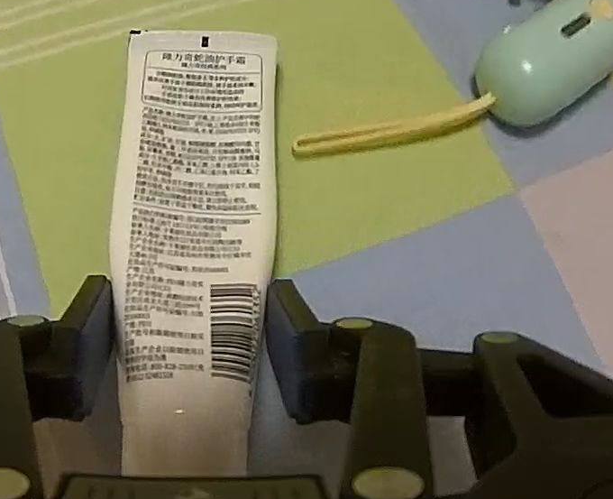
How far does the camera sit from the spot at pixel <578, 304>?
205 millimetres
Say the depth of the spot at pixel <150, 289>.
153 millimetres
Depth estimate for the spot at pixel <67, 140>, please.
198 millimetres
what is distance between the spot at pixel <578, 304> and the spot at pixel <151, 69>
151 millimetres
Which is further into the scene, the spot at pixel <151, 69> or the spot at pixel <431, 212>?
the spot at pixel <431, 212>
Find the distance between the spot at pixel <43, 99> and the camera.
201 millimetres
How far are the spot at pixel <191, 36> and the spot at pixel <43, 99> from each other?
57 millimetres
How long would a straight line from the spot at pixel <431, 212> to the spot at pixel <150, 289> be?
95 millimetres
